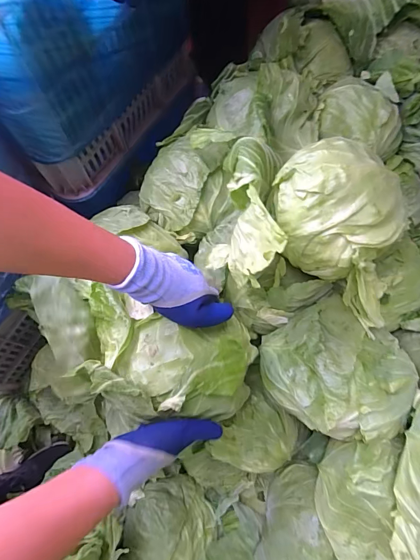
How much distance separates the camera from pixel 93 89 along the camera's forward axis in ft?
1.759

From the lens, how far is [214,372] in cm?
42.2

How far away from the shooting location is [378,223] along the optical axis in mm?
404

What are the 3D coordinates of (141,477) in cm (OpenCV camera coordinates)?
(-7.1, 20.5, 37.5)

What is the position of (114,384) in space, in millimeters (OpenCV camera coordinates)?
(-113, 123, 426)

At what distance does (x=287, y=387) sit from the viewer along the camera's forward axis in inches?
17.82

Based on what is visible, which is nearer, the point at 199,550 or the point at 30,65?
the point at 30,65

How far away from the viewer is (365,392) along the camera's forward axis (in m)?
0.421

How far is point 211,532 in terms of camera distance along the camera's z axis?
1.973 ft

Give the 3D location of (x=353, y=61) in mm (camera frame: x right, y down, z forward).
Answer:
(249, -380, 627)

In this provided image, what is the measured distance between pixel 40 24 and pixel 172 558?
0.762 m

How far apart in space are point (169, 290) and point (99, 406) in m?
0.354

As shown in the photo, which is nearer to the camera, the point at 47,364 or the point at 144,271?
the point at 144,271

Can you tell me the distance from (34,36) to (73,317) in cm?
33.8

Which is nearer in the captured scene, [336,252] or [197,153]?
[336,252]

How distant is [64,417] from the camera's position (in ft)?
2.493

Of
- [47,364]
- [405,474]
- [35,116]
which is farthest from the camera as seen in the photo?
[47,364]

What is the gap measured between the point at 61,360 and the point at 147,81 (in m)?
0.491

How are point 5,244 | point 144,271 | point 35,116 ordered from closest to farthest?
point 5,244, point 144,271, point 35,116

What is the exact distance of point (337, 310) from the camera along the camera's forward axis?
47.7 centimetres

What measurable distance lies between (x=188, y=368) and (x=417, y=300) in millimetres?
330

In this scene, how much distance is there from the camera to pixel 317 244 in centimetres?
41.7

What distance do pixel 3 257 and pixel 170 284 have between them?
0.155m
